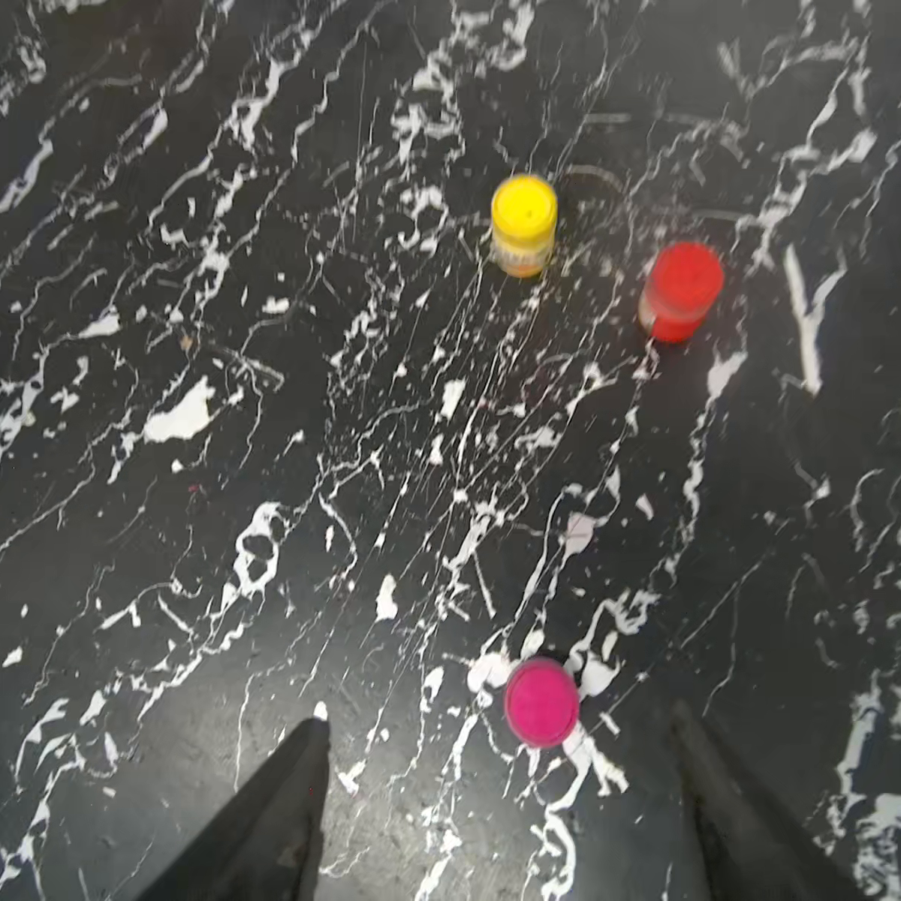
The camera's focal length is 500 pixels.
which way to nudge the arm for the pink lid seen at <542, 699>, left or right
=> right
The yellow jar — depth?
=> 0.250m
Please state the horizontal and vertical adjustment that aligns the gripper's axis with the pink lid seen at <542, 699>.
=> right by 0.015m / down by 0.098m
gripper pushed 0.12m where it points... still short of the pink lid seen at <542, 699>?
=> nope
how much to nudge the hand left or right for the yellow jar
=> right by 0.006m
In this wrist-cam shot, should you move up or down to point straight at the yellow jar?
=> up
